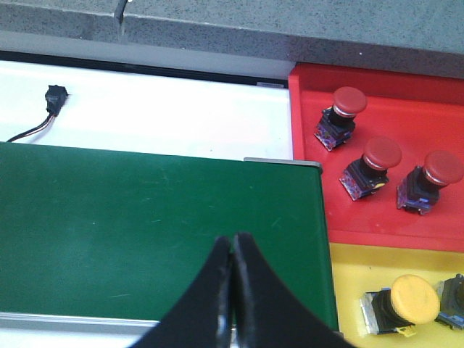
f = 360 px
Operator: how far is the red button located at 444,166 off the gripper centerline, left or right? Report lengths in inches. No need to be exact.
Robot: right 8
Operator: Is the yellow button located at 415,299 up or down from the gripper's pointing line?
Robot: down
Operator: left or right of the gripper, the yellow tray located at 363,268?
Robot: right
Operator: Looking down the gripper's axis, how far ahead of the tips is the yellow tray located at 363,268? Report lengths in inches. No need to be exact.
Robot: 8
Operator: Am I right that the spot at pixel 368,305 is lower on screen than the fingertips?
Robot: yes
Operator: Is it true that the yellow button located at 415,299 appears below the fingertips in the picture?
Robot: yes
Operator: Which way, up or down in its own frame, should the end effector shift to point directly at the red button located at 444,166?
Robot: down
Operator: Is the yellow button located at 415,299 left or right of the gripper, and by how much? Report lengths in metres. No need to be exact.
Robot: right 0.14
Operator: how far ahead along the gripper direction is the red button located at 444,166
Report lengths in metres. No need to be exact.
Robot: 0.23
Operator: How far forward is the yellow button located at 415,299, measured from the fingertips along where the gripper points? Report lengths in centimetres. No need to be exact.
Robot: 13
